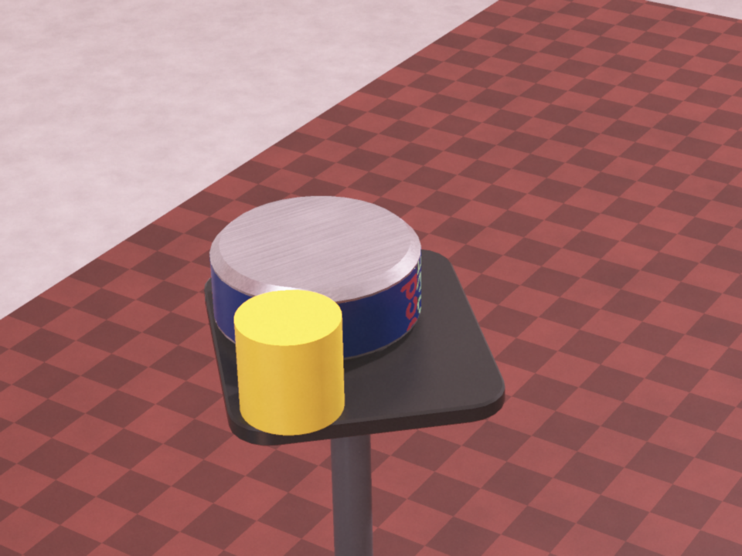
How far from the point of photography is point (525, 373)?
42.00 inches

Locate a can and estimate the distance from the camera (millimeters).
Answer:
(325, 262), 691 millimeters

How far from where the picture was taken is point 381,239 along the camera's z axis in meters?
0.71

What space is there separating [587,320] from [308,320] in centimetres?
49.9

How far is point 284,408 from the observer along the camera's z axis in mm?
645

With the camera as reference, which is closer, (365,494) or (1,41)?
(365,494)

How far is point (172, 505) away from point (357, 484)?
0.24 m

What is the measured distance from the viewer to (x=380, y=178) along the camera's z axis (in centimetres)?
129.5

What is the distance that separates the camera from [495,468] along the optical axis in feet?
3.23

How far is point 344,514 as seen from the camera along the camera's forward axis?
2.460 ft

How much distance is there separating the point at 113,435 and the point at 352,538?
0.980 feet

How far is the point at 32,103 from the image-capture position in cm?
328.7

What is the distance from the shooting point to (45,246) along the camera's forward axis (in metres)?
2.81

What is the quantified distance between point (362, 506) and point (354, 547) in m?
0.02

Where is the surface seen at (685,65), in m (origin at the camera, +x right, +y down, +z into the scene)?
(0.261, -0.177, 1.466)

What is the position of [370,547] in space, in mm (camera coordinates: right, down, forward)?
(0, 117, 763)

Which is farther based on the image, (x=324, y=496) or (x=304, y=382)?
(x=324, y=496)

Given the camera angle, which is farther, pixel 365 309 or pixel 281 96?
pixel 281 96
